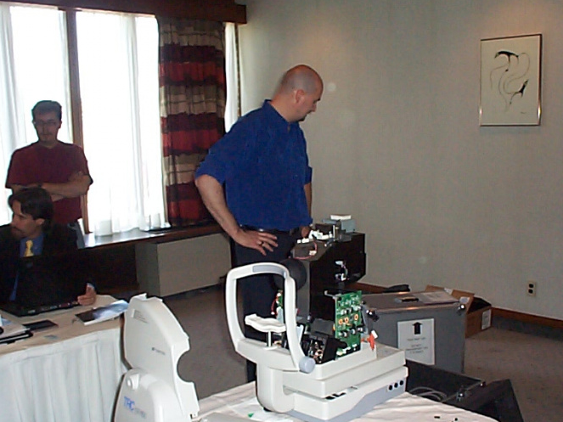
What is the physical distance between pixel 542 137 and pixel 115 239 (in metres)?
3.05

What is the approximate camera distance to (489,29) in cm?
441

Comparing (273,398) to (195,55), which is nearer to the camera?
(273,398)

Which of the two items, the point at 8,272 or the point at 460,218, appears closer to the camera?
the point at 8,272

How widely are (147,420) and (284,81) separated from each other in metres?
1.59

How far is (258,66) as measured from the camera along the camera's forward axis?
19.4 feet

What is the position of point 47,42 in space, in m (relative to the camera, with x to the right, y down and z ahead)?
(-1.63, -1.17, 4.87)

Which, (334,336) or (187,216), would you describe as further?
(187,216)

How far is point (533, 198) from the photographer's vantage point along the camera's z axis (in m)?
4.28

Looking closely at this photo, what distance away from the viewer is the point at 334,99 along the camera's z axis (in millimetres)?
5348

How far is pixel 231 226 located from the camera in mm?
2580

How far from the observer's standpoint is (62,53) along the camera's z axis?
4.95 m

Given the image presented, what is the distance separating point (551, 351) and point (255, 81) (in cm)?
332

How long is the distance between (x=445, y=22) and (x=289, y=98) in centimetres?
241

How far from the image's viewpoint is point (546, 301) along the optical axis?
4293 millimetres

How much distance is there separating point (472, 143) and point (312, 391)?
331 cm

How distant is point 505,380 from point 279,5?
390 cm

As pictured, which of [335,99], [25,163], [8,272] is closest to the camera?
[8,272]

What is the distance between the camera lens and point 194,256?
5481mm

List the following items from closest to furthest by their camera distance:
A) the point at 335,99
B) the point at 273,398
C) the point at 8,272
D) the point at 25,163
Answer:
the point at 273,398 → the point at 8,272 → the point at 25,163 → the point at 335,99

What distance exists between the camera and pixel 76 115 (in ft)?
16.4

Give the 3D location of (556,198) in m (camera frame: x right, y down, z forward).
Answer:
(1.71, -0.08, 4.18)

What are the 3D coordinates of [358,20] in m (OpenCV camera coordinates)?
(0.58, -1.41, 5.13)
